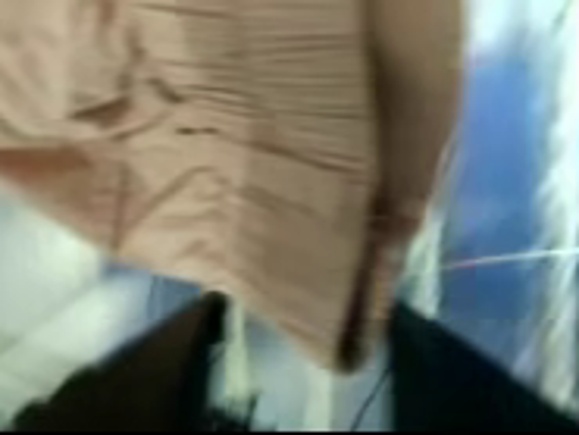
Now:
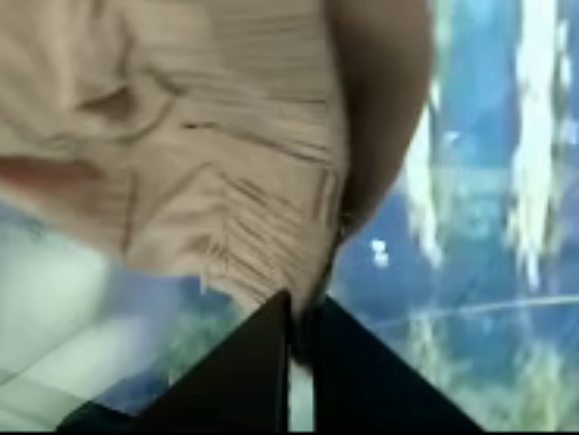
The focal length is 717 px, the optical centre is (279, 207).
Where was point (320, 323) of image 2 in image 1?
on the gripper
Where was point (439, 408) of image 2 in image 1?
on the gripper
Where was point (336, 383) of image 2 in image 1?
on the gripper
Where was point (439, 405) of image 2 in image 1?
on the gripper
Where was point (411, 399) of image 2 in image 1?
on the gripper
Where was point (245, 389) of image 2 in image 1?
on the gripper
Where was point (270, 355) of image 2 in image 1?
on the gripper
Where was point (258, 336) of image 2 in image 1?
on the gripper
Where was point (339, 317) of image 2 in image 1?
on the gripper
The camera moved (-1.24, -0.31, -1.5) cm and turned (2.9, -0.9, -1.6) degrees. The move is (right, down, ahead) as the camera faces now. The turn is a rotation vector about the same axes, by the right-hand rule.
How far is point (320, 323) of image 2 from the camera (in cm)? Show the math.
In image 1: it moves with the camera, so can't triangulate
Estimated depth ~ 14.5 cm
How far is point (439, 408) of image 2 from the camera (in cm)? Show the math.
In image 1: it moves with the camera, so can't triangulate
Estimated depth ~ 11.0 cm
